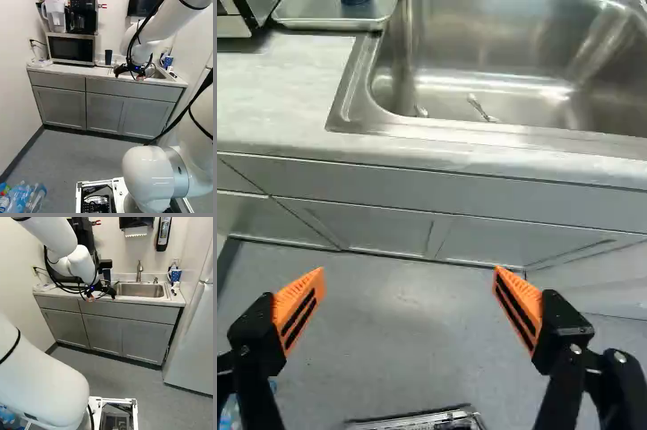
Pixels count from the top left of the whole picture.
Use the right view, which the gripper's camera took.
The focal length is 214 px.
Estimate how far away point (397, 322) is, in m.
0.981
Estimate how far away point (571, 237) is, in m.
0.544
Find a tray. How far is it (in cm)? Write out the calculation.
Location: (325, 23)
Edges: (271, 16), (389, 16)
Apparent size = 389 - 271 = 118 px
True size: about 22.5 cm
Distance = focal length * true size / apparent size = 214 * 22.5 / 118 = 40.8 cm
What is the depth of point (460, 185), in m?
0.367
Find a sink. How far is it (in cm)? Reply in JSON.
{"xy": [498, 44], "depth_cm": 53.7}
